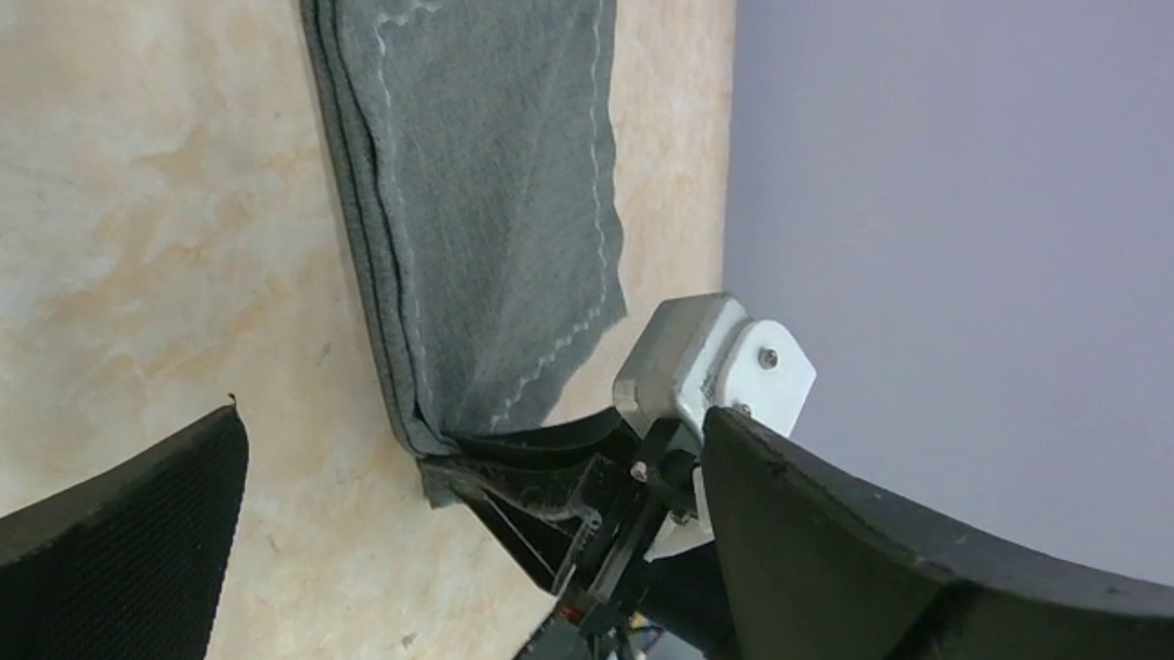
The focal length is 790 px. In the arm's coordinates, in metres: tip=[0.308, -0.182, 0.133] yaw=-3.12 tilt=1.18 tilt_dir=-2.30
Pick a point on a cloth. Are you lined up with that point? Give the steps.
Cloth: at (458, 11)
Where the gripper would land if it went straight down: (93, 367)
Offset right in the image ≈ 0.160 m
Offset up in the image ≈ 0.126 m
Image right, in the arm's axes = (cos(yaw), sin(yaw)) = (cos(-3.12), sin(-3.12)) = (-1.000, -0.022)
Image up, in the arm's axes = (-sin(yaw), cos(yaw)) = (0.022, -1.000)
Move = offset right · image right + offset up · image up = 0.160 · (-1.000, -0.022) + 0.126 · (0.022, -1.000) = (-0.157, -0.130) m
New position = tip + move = (0.308, -0.182) + (-0.157, -0.130) = (0.151, -0.312) m
Distance to move = √((-0.157)² + (-0.130)²) = 0.204 m
Lined up (within 0.02 m)? 0.204 ≥ 0.02, so no
